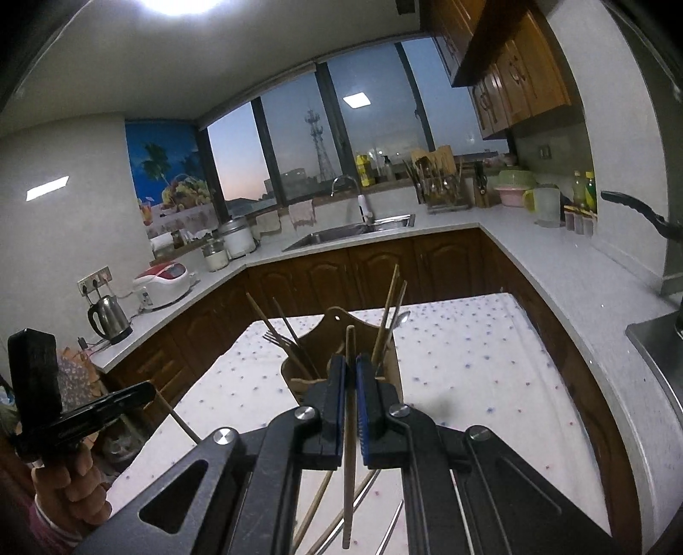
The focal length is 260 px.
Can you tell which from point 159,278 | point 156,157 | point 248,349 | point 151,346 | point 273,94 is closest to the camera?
point 248,349

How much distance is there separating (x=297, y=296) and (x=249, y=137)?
1.579 metres

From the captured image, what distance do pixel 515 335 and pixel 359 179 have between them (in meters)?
1.706

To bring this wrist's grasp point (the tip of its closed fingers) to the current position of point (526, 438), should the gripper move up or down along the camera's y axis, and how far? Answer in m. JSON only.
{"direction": "down", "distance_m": 0.158}

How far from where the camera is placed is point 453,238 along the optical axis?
1237 mm

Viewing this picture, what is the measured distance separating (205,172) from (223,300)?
1.537 meters

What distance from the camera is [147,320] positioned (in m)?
1.055

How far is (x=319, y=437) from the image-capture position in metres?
0.068

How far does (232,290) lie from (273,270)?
11.54 inches

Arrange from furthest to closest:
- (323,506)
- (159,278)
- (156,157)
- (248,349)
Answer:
(156,157) → (159,278) → (248,349) → (323,506)

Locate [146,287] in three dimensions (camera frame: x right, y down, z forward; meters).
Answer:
(-1.064, -0.030, 1.091)

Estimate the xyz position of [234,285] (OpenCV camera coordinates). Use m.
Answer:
(-0.708, -0.046, 1.542)

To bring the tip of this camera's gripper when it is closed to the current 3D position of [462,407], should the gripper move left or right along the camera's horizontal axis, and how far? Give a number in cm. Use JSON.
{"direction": "right", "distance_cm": 17.4}

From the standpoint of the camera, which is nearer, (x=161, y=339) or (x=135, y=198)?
(x=161, y=339)

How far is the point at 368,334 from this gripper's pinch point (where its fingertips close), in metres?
0.226

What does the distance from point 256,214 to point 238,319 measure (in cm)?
100.6

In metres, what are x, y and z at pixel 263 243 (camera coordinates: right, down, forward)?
(-0.718, -0.420, 2.144)

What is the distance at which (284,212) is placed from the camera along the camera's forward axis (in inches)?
78.52

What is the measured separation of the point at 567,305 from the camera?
390 mm

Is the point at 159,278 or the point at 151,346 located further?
the point at 159,278

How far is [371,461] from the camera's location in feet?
0.203

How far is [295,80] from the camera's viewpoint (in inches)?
65.23

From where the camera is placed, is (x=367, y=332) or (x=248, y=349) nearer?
(x=367, y=332)

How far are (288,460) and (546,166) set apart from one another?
1752mm

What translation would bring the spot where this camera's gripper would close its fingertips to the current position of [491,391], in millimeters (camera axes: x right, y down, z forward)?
(228, 120, 222)

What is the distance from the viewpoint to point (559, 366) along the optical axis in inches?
16.07

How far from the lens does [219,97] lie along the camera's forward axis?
64.81 inches
